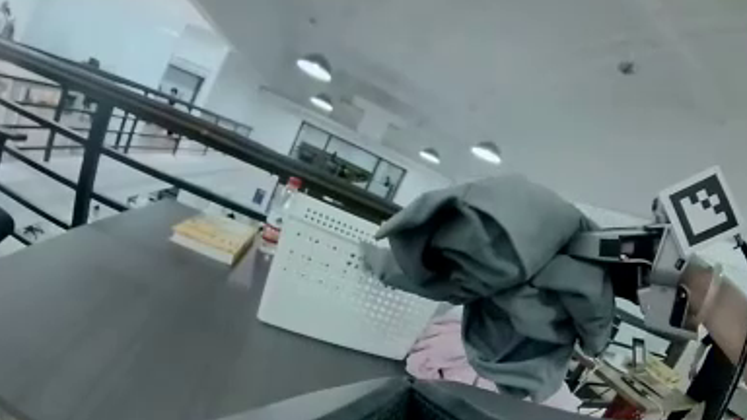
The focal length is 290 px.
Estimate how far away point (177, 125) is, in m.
0.812
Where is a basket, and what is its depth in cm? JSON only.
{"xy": [321, 292], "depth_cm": 50.2}
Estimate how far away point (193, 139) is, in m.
0.849
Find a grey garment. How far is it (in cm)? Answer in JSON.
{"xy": [483, 244], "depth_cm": 27.0}
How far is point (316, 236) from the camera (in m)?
0.468
